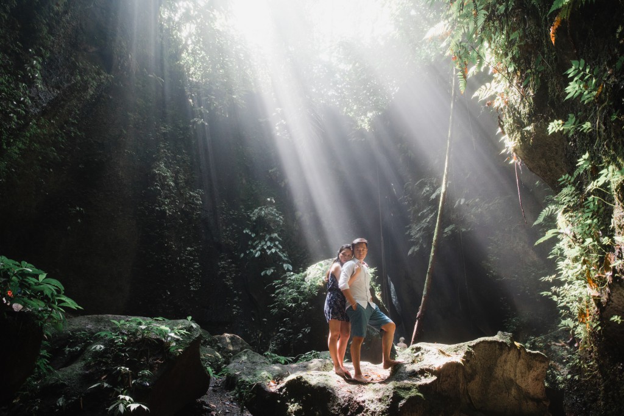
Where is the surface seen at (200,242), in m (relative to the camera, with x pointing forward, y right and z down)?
(9.05, -3.13, 0.97)

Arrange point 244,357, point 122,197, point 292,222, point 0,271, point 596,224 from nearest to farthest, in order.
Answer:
point 0,271
point 596,224
point 244,357
point 122,197
point 292,222

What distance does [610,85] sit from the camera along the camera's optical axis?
2.78 metres

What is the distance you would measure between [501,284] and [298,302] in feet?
18.5

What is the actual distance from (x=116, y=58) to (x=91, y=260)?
4850mm

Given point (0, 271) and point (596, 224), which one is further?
point (596, 224)

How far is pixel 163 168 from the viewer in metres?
8.62

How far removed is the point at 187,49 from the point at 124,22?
233 centimetres

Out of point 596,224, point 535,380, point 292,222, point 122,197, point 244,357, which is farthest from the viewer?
point 292,222

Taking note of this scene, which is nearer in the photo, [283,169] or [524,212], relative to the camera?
[524,212]

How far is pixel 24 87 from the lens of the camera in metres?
5.54

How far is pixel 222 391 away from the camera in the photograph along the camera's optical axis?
187 inches

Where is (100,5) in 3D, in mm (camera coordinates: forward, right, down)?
(7371, -4841, -4632)

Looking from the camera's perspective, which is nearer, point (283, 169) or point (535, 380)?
point (535, 380)

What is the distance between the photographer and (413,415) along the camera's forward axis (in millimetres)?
3092

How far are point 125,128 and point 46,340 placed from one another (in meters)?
5.72

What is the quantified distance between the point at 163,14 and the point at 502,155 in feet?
33.2

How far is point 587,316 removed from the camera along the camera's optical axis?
3561mm

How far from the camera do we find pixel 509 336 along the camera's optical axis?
434cm

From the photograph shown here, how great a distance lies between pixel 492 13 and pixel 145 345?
539cm

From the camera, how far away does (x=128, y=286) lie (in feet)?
23.3

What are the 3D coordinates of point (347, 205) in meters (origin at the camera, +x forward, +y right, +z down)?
(13.75, 1.52, -0.09)

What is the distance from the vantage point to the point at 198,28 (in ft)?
27.6
